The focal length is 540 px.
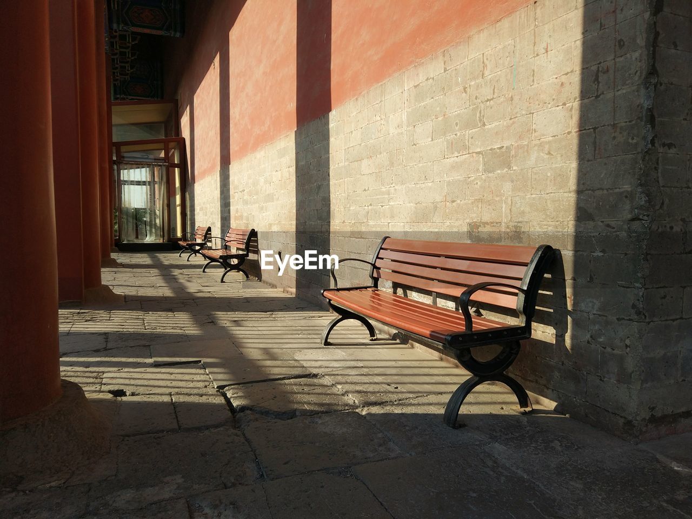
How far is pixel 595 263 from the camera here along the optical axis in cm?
262

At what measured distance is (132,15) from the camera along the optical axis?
16000mm

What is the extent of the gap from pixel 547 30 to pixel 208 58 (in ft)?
40.1

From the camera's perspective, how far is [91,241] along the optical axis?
21.7 ft

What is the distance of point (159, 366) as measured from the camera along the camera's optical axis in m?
3.67

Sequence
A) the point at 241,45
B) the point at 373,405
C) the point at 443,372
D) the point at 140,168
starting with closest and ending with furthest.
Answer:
the point at 373,405 → the point at 443,372 → the point at 241,45 → the point at 140,168

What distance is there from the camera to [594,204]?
262 centimetres

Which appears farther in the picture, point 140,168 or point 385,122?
point 140,168

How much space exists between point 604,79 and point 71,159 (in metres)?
5.38

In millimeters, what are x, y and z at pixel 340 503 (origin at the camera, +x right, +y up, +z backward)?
(-19, -887, -1954)

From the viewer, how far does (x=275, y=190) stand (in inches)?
310

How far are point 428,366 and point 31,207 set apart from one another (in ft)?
8.57

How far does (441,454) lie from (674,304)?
1.31 m

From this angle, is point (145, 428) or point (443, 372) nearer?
point (145, 428)

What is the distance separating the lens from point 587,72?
2.67 meters

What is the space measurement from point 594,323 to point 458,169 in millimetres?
1470

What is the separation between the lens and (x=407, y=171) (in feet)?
14.3

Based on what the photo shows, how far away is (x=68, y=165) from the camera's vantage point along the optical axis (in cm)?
586

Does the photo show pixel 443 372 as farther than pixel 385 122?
No

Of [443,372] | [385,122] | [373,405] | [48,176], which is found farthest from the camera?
[385,122]

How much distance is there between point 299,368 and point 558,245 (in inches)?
72.4

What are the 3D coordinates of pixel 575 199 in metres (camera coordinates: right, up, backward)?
(1.17, 0.31, -2.73)

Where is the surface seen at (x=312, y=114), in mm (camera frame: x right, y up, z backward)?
(-401, 1724, -6375)
